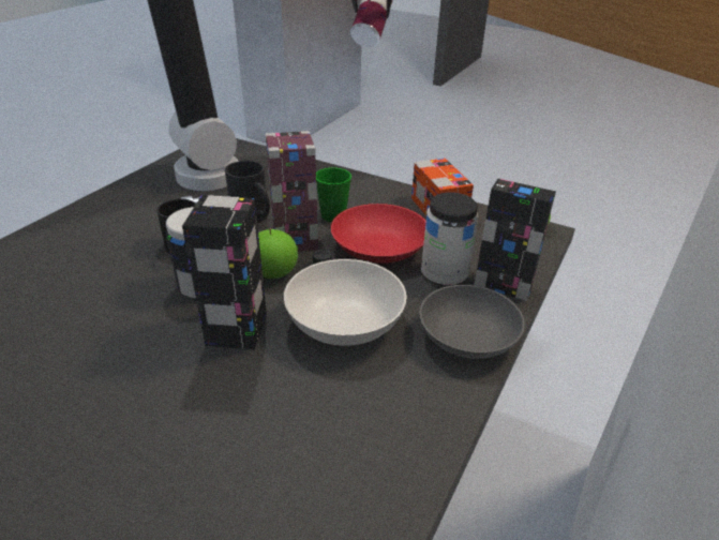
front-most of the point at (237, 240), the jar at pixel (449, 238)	The point at (237, 240)
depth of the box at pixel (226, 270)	0.745 meters
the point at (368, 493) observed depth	0.640 meters
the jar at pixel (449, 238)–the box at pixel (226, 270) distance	0.348 meters
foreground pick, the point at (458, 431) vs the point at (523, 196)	The point at (458, 431)
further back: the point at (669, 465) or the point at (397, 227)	The point at (397, 227)
